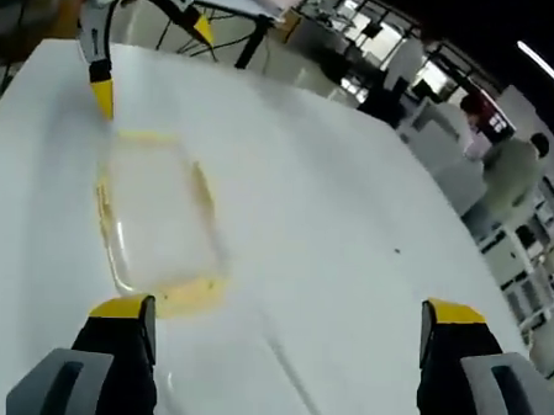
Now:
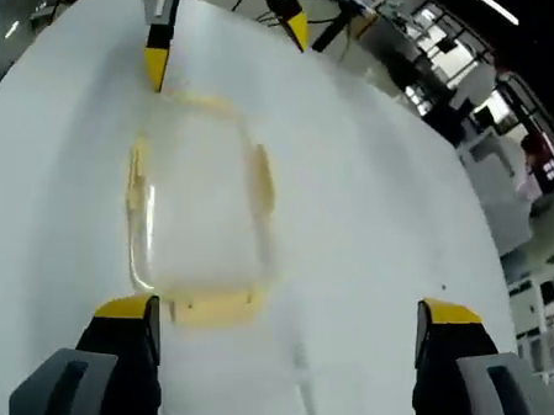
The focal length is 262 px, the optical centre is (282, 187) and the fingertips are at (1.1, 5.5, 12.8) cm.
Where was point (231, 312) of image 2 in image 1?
[198, 298]
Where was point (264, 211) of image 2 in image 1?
[208, 214]
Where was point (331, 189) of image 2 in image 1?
[268, 187]
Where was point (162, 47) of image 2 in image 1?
[105, 79]
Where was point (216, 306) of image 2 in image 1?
[185, 294]
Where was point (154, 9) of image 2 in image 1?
[90, 50]
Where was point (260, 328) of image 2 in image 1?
[228, 310]
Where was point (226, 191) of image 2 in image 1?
[176, 204]
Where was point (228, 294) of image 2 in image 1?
[192, 283]
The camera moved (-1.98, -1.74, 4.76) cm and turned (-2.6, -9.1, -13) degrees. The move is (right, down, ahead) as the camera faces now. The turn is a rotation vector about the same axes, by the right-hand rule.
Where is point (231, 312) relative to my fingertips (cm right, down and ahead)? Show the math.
Match in image 1: (198, 298)
Lens distortion: large, but it mostly cancels out here
With the camera's turn undone = (198, 298) rotated by (2.6, 9.1, 13) degrees = (223, 264)
Parallax in y = 264 − 312 = -48 px
Pixels from centre = 264 − 187 = 77 px
Depth = (focal length × move down − pixels from centre × move ahead) / parallax = (262 × (-1.74) − 77 × 4.76) / (-48) = (-455.88 − 366.52) / (-48) = -822.4 / (-48) = 17.1 cm
Right of the camera ≈ -3.7 cm
Down from the camera ≈ 9.0 cm
Offset = (right, down, depth) − fingertips = (-3.7, 9.0, 17.1) − (1.1, 5.5, 12.8) = (-4.8, 3.5, 4.3) cm
If I closed now, would that point be between the fingertips? no
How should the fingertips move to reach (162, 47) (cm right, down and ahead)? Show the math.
Match in image 1: (105, 79)
Lens distortion: too large to triangulate
Estimated depth ≈ 18.6 cm
Right of the camera ≈ -10.5 cm
Down from the camera ≈ -12.2 cm
Offset = (right, down, depth) − fingertips = (-10.5, -12.2, 18.6) − (1.1, 5.5, 12.8) = (-11.6, -17.7, 5.8) cm
If I closed now, would that point be between the fingertips? no
